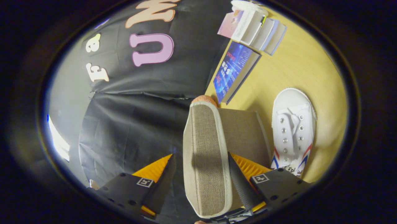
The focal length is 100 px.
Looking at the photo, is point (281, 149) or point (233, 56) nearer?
point (281, 149)

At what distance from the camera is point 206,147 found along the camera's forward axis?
138 millimetres

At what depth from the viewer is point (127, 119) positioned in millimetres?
687

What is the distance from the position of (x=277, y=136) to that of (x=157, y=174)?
0.622 ft

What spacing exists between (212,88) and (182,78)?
0.283 metres

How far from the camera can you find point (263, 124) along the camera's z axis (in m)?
0.223

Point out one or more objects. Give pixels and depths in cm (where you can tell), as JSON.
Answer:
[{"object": "tabletop", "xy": [297, 65]}, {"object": "white shoe", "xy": [293, 130]}, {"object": "storage box", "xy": [245, 133], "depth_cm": 18.9}]

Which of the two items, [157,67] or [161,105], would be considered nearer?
[157,67]

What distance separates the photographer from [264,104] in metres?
0.224

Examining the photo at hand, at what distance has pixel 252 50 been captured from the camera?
0.652 ft

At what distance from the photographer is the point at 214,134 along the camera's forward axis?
14.8cm

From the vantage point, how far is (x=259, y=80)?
9.22 inches

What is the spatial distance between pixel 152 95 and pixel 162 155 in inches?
23.05

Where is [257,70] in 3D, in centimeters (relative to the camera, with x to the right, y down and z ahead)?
(16.5, -15.2, 23.3)

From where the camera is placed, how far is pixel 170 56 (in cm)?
54.2

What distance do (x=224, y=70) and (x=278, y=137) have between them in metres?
0.347

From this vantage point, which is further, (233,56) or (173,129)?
(173,129)

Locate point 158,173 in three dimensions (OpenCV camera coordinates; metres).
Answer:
(-0.044, 0.069, 0.083)
